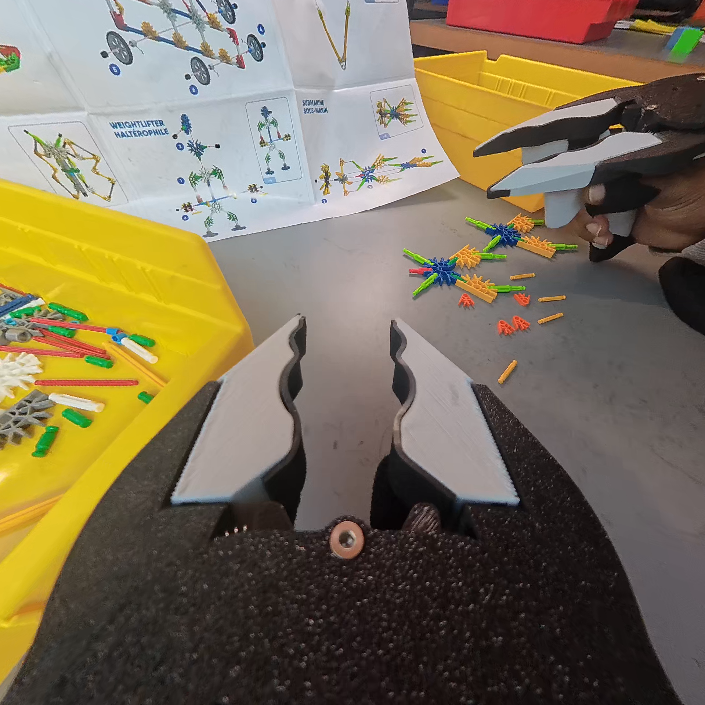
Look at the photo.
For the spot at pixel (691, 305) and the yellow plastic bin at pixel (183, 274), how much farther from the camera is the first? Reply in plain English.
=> The spot at pixel (691, 305) sits 103 millimetres further back.
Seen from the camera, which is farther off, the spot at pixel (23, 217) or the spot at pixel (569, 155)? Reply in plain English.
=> I think the spot at pixel (569, 155).
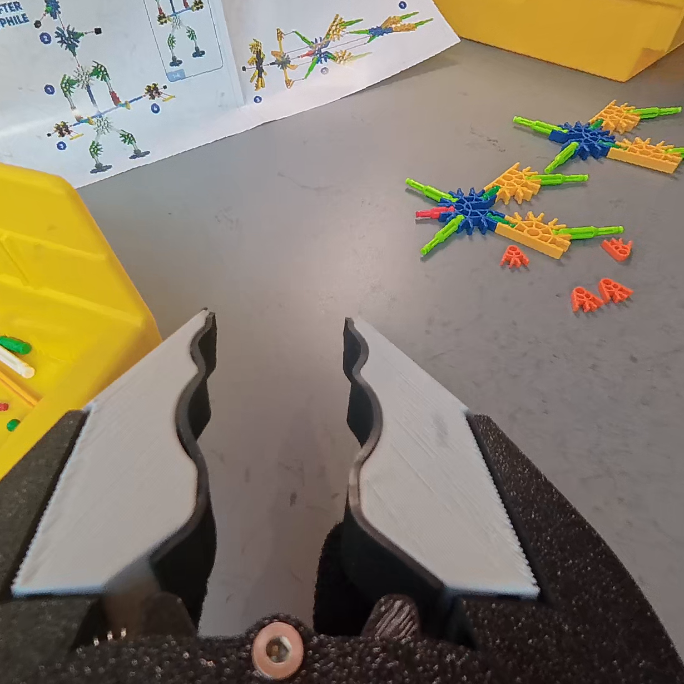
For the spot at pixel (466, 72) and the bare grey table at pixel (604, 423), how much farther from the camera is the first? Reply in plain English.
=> The spot at pixel (466, 72) sits 209 millimetres further back.
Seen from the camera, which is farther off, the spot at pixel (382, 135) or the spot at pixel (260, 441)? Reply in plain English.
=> I think the spot at pixel (382, 135).
